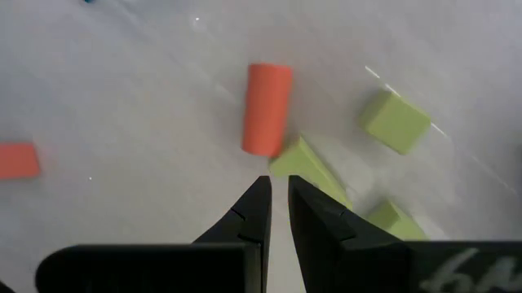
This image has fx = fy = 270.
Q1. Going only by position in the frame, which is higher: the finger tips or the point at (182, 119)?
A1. The point at (182, 119) is higher in the frame.

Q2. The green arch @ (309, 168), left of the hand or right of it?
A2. Easy: right.

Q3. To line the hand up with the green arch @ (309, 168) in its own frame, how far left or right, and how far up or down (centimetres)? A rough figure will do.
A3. The gripper should go 2 cm to the right and 2 cm down.

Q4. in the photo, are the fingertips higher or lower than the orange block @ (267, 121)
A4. The fingertips are lower in the photo.

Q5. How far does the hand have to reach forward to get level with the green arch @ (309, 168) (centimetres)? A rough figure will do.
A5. 7 cm in the pointing direction.

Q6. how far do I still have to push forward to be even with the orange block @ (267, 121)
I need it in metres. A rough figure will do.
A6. Around 0.08 m to go.

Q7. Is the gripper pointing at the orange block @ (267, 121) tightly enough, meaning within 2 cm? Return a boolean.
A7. True

